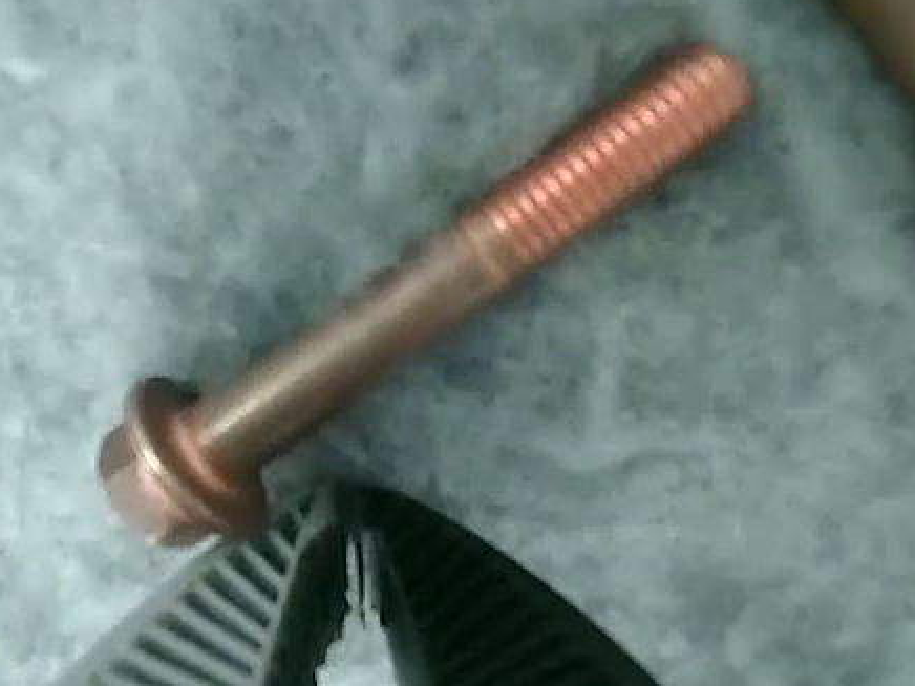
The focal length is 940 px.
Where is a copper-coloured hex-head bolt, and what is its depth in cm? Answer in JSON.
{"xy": [179, 464], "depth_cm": 10.7}
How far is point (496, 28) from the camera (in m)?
0.10
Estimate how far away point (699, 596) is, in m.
0.13
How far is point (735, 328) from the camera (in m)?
0.11
